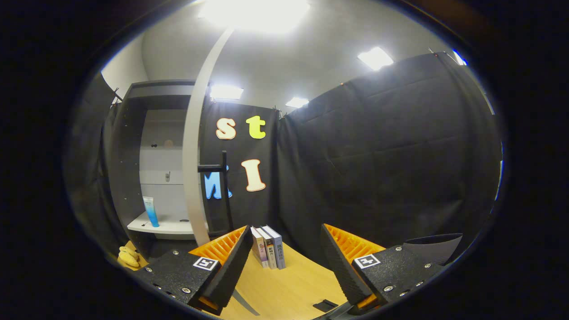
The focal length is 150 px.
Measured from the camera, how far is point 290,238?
3.724ft

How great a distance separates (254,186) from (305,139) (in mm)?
619

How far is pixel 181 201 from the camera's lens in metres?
0.572

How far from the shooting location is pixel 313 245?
3.026 ft

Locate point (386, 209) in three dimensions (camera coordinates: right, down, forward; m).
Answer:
(0.504, 0.274, 0.564)

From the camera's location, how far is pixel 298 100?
105.66 inches

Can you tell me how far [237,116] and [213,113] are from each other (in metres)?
0.241

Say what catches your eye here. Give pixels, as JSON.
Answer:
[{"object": "open cabinet", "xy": [131, 159]}, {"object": "blue tube", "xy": [150, 211]}]

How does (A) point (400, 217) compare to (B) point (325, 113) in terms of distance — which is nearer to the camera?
(A) point (400, 217)

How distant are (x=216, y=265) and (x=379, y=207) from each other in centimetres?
77.6

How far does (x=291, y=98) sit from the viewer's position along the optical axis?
2.620m

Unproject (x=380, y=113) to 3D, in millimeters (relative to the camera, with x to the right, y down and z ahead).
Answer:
(492, -283, 608)

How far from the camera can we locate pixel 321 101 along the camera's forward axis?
3.294 feet

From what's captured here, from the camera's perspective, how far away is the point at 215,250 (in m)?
0.083

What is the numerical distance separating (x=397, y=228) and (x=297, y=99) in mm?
2812

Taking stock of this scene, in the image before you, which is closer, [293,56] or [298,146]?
[298,146]

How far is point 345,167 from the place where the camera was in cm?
81.1

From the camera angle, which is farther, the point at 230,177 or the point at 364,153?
the point at 230,177
